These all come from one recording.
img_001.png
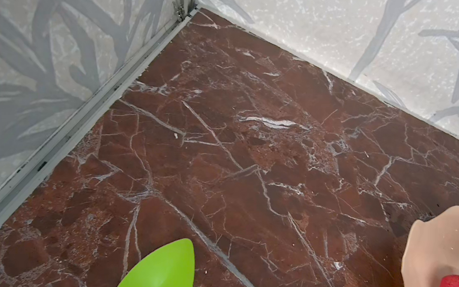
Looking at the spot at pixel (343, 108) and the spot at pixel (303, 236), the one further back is the spot at pixel (343, 108).
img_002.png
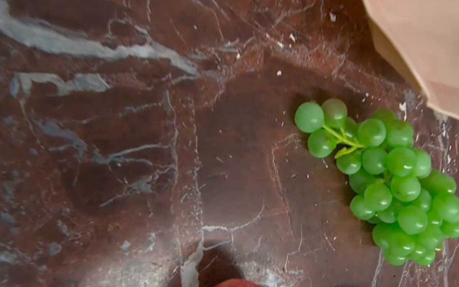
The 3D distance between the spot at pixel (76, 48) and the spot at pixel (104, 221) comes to 0.078 metres.
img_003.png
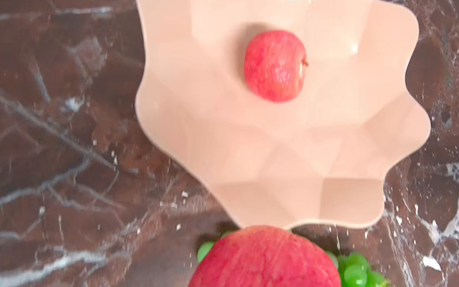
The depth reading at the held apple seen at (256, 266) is 0.078 metres.
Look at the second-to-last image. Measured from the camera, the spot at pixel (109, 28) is 0.146 metres away.
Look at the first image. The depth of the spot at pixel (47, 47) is 0.373 metres.
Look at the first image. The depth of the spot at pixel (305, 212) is 0.385 metres.
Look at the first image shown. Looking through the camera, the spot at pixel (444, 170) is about 0.482 metres away.
